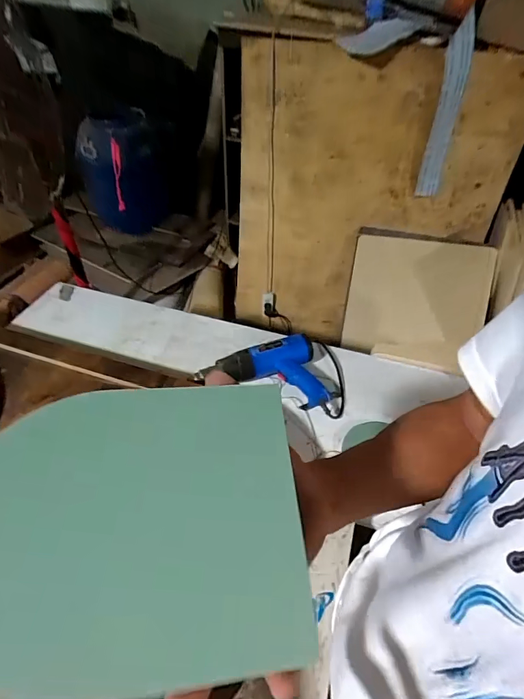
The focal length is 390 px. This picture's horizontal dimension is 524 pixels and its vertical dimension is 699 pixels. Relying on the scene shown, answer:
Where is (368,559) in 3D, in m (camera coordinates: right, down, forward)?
(0.126, 0.249, 0.444)

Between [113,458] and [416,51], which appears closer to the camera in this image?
[113,458]

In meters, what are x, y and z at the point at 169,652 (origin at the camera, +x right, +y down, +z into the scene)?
(-0.046, 0.151, 0.186)

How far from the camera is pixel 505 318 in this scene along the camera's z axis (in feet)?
0.984

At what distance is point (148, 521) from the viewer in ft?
0.739

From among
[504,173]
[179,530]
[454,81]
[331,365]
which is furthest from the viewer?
[504,173]

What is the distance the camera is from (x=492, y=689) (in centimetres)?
19.8

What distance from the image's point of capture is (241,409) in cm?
24.3

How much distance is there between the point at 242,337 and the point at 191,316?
0.144 meters

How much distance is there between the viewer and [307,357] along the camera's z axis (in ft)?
2.881

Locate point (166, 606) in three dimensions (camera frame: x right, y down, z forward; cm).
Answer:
(-5.1, 13.7, 20.2)

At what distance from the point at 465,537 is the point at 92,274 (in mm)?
2121

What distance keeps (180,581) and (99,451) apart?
87 mm

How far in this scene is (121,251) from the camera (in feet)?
7.244

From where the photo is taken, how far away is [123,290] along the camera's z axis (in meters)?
2.055

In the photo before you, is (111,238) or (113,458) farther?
(111,238)

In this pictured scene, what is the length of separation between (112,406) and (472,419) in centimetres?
33.6

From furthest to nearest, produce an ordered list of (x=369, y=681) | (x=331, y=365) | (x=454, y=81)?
(x=454, y=81)
(x=331, y=365)
(x=369, y=681)

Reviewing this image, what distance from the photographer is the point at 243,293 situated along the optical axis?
2018 millimetres

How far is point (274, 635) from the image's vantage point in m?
0.193

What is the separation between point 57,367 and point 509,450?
31.75 inches

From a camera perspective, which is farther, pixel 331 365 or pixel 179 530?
pixel 331 365

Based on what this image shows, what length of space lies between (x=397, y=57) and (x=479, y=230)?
0.774 metres
